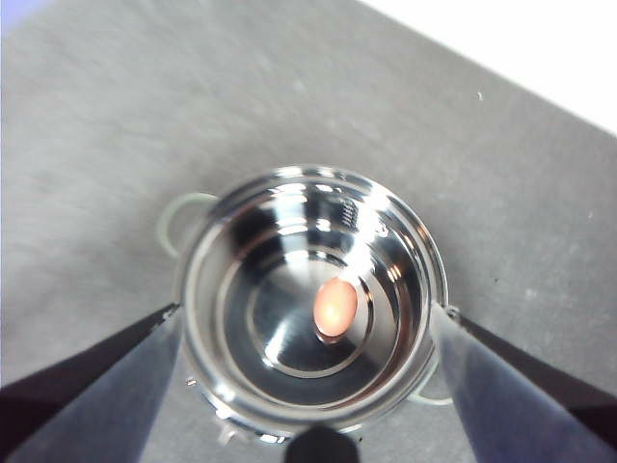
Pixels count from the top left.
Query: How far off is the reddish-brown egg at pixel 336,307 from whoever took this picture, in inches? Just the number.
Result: 15.9
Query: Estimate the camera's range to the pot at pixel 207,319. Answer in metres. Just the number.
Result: 0.381
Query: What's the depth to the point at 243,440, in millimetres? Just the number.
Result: 436
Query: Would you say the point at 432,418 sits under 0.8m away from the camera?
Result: Yes.
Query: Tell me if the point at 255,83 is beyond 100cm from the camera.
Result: No.
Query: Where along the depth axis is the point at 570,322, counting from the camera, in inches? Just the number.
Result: 19.1
